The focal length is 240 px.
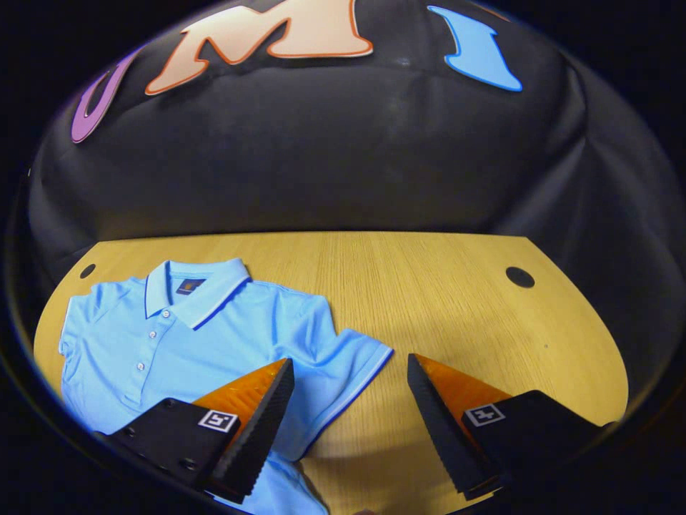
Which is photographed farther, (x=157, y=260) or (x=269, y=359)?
(x=157, y=260)

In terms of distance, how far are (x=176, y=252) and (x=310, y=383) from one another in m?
0.34

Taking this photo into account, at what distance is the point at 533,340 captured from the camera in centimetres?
17.9

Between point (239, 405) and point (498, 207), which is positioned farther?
point (498, 207)

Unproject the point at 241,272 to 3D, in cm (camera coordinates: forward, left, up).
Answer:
(27.7, 13.3, -2.2)

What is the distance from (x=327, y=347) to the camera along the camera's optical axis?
197mm

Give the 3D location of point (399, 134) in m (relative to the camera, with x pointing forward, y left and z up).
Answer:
(0.278, -0.079, 0.200)

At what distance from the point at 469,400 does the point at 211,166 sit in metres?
0.41

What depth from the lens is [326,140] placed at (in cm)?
28.1

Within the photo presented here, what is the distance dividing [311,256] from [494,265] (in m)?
0.28

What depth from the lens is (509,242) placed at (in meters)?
0.37

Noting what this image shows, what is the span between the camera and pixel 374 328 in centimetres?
21.7

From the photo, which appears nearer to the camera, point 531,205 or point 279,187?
point 279,187

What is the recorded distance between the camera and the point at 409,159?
0.30 metres

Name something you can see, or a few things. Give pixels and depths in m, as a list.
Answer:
- black cloth wall (336, 157): 0.299 m
- light blue polo shirt (179, 350): 0.174 m
- wooden table (465, 300): 0.244 m

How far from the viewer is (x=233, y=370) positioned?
16.5 centimetres

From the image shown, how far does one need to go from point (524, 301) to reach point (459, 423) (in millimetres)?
267

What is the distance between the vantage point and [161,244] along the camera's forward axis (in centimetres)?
35.1
